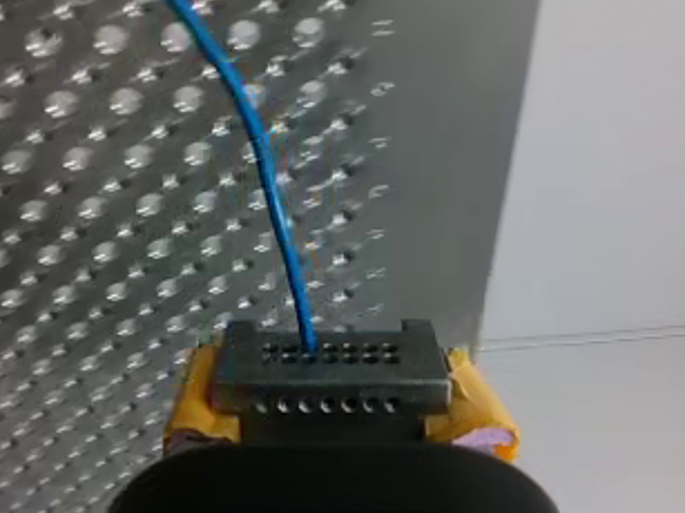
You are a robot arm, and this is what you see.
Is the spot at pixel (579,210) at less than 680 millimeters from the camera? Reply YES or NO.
NO
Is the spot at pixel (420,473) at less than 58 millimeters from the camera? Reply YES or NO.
NO
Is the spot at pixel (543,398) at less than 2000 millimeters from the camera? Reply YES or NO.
YES
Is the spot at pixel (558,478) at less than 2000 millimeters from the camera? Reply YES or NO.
YES
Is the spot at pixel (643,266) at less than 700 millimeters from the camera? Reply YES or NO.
NO
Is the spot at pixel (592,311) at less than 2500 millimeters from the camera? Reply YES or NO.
YES
